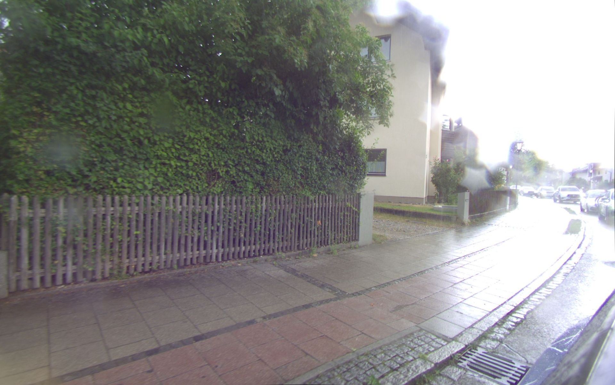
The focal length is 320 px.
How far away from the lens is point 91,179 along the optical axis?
3765 mm

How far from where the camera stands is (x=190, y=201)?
452cm

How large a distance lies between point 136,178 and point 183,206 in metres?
1.34

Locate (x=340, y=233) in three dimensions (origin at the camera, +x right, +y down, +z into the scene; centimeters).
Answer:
(77, 88, 661)

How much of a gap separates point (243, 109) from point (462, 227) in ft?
27.6

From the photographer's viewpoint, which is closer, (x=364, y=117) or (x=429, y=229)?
(x=364, y=117)

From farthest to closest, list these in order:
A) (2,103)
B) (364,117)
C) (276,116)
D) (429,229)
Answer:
(429,229)
(364,117)
(276,116)
(2,103)

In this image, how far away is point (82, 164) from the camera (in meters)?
3.73

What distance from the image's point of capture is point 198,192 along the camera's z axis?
183 inches

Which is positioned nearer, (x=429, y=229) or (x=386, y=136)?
(x=429, y=229)

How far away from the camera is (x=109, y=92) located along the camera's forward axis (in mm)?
3878

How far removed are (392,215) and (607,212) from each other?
11081 millimetres

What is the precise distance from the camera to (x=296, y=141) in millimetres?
5941

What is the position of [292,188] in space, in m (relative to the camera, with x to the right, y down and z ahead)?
(-0.21, 0.00, 5.93)

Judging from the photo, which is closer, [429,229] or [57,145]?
[57,145]

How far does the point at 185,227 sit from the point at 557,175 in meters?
97.5

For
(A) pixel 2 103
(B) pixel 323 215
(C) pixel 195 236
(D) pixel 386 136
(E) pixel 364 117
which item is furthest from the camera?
(D) pixel 386 136

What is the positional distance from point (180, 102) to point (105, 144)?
43.6 inches

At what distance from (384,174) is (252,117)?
508 inches

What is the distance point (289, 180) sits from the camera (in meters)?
5.66

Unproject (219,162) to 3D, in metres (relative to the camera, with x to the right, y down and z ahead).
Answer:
(-1.45, -0.43, 5.48)

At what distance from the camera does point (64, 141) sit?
3599 mm

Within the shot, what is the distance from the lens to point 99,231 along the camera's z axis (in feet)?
12.5
